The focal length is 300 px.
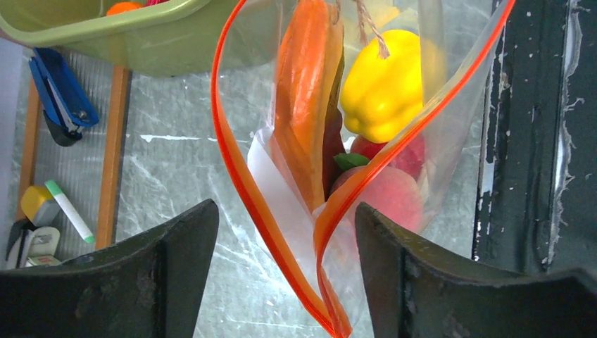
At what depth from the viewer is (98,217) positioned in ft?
1.386

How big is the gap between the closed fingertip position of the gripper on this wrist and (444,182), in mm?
222

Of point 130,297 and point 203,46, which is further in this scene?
point 203,46

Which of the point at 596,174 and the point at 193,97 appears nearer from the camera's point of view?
the point at 596,174

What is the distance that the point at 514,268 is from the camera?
289 mm

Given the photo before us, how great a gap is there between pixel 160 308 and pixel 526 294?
0.090 meters

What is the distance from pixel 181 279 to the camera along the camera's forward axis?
10.5 centimetres

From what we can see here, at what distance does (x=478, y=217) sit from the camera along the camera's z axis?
0.989 ft

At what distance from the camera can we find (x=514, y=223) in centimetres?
29.1

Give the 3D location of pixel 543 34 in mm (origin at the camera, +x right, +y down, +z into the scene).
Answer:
(236, -131, 290)

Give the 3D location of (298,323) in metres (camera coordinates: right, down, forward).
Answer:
(0.001, 0.178, 0.352)

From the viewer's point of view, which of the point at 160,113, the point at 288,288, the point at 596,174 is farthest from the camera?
the point at 160,113

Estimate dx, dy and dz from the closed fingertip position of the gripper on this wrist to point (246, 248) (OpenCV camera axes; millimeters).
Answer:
(-58, 78, 227)

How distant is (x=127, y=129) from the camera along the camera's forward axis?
0.440 meters

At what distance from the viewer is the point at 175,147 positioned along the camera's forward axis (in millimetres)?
414

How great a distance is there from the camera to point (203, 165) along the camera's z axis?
399 millimetres

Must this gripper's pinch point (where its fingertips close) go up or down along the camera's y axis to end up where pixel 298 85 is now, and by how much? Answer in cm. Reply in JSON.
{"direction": "up", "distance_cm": 5.7}

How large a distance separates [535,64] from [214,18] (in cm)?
30.2

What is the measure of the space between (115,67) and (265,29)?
247mm

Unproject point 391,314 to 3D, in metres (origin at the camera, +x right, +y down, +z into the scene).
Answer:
(0.029, 0.044, 0.093)

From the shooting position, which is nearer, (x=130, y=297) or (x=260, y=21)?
(x=130, y=297)

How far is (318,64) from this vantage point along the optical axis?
0.138 m

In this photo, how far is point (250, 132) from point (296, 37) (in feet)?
0.821

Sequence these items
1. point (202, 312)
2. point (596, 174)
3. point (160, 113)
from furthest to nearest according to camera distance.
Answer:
point (160, 113)
point (202, 312)
point (596, 174)

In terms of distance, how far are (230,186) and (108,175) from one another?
18.3 cm

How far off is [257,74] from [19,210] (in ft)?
1.407

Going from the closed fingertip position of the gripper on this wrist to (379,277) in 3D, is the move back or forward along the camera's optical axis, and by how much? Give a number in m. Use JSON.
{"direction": "back", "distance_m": 0.043}
